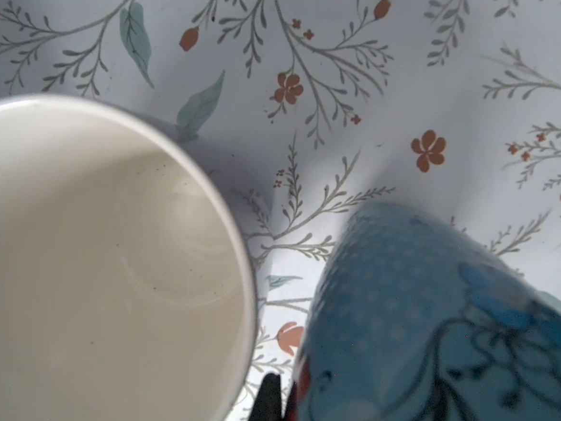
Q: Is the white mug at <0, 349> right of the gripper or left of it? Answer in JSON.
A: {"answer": "left"}
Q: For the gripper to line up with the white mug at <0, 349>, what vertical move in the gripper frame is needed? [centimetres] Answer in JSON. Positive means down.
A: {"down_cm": -1.5}
